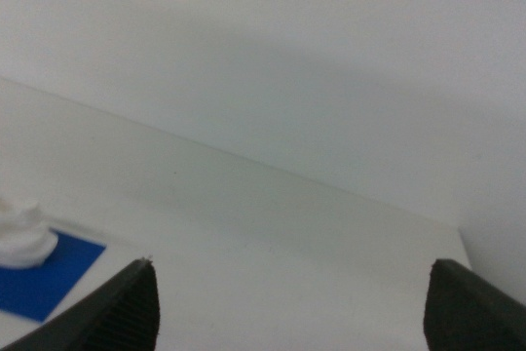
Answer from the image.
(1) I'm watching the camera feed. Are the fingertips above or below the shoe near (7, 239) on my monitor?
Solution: Below.
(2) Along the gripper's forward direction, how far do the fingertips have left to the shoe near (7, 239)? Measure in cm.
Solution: About 20.8 cm.
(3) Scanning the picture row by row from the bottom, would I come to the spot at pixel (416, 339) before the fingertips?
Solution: Yes.
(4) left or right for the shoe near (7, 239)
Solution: Left.
